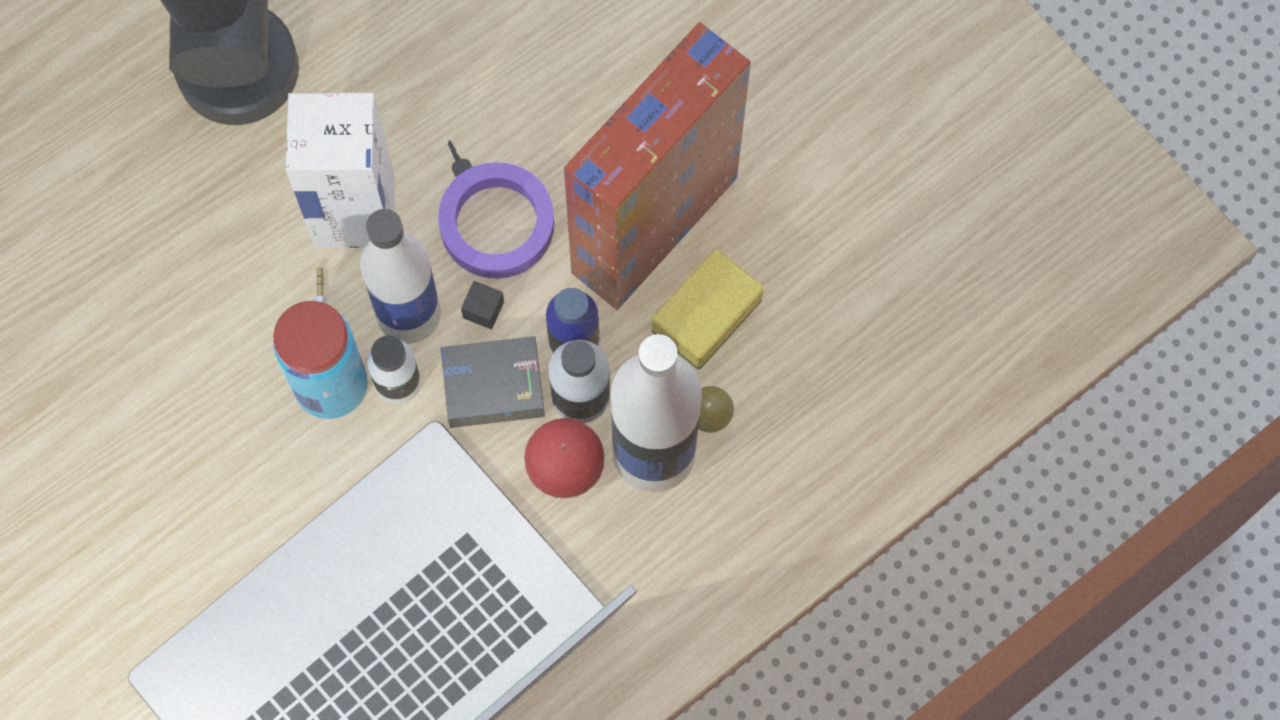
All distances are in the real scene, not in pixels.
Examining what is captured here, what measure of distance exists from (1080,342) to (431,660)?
0.664 m

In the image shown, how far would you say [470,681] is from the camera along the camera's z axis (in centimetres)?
206.1

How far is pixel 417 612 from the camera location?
2.079m

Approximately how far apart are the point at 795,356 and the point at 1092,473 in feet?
2.392

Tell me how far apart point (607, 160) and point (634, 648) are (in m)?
0.447

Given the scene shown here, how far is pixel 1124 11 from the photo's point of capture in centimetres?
294.5

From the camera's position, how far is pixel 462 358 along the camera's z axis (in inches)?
83.99

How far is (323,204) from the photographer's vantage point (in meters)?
2.087

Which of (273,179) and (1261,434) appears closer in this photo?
(1261,434)

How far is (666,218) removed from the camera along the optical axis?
2093mm

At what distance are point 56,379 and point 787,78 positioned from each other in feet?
2.439

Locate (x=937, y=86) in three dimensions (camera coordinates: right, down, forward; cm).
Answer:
(28.6, -26.3, 224.8)

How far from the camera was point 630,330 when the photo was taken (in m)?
2.173

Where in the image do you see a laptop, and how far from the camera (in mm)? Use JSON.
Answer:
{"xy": [385, 608], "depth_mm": 2080}

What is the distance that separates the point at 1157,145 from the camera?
7.318 ft

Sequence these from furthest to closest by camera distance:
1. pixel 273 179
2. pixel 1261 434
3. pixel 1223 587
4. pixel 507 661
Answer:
pixel 1223 587, pixel 273 179, pixel 507 661, pixel 1261 434

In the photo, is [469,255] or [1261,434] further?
[469,255]

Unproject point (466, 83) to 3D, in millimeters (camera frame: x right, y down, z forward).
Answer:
(-166, -265, 2246)
